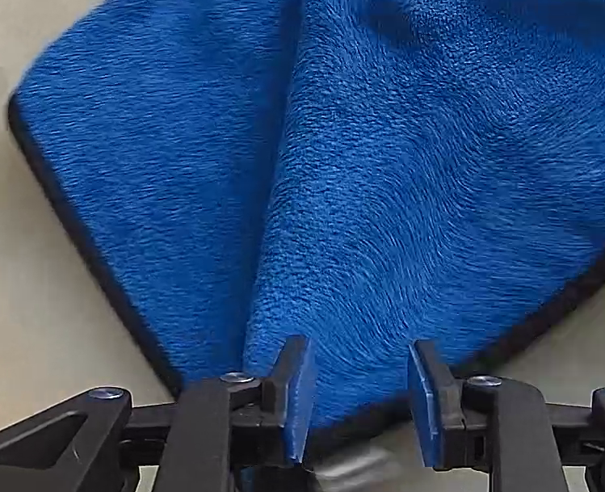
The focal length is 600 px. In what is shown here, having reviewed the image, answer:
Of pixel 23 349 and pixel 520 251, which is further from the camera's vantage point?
pixel 23 349

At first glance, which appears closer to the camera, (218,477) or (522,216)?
(218,477)

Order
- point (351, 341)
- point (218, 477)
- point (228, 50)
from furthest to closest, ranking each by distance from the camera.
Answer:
point (228, 50), point (351, 341), point (218, 477)

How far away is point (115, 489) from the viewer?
0.277ft

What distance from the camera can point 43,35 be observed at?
1.002 feet

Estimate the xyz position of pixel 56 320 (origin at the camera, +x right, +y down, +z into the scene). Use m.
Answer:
(-0.098, 0.030, 0.224)

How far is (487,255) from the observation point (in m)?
0.197

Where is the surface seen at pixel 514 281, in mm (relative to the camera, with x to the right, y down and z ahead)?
(70, 12, 191)

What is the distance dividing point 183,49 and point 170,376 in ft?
0.495

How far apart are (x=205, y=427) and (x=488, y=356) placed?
0.394 feet

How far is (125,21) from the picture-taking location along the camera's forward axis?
0.918 feet

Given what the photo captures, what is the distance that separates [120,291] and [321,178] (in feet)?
0.279

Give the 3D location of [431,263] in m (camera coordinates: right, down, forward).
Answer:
(0.043, 0.006, 0.197)

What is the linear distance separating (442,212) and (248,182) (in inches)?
2.91

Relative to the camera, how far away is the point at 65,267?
0.769ft

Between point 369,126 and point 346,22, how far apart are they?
59 millimetres

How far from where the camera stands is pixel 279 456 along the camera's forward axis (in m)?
0.100

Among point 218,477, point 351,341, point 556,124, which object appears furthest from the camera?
point 556,124

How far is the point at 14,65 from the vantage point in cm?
29.8

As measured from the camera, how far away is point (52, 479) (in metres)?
0.071

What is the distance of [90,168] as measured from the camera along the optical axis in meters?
0.243

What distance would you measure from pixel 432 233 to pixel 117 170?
0.130 meters

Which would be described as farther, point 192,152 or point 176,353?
point 192,152
